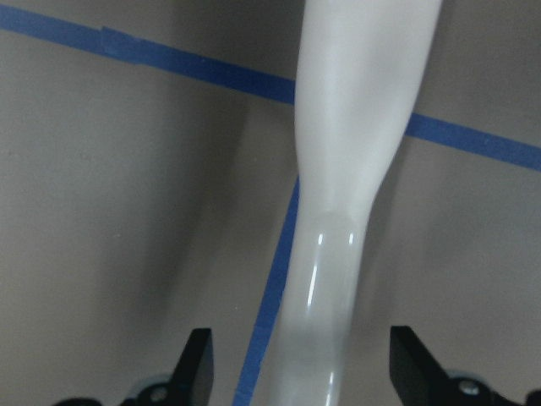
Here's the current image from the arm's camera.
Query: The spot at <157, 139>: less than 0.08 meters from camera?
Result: no
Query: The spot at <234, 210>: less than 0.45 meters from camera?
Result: yes
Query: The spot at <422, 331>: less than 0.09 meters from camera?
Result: no
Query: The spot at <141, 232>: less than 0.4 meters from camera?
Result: yes
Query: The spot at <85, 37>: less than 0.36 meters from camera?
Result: yes
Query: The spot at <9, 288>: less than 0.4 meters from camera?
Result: yes
